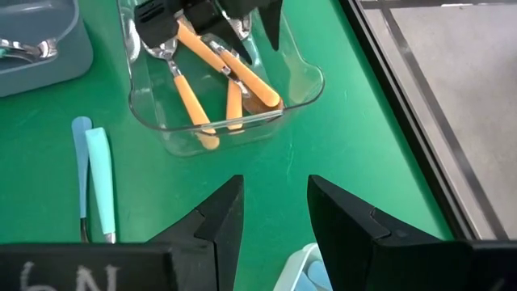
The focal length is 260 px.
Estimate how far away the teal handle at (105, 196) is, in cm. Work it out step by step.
True size ≈ 10.8 cm
Opposite edges: (95, 129), (111, 233)
Size in the image = √((111 - 95)² + (233 - 129)²) = 105 px
Distance from the camera = focal length · true size / size in the image = 260 · 10.8 / 105 = 26.7 cm
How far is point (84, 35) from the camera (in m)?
0.27
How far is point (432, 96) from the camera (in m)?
1.54
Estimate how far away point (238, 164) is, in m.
0.31
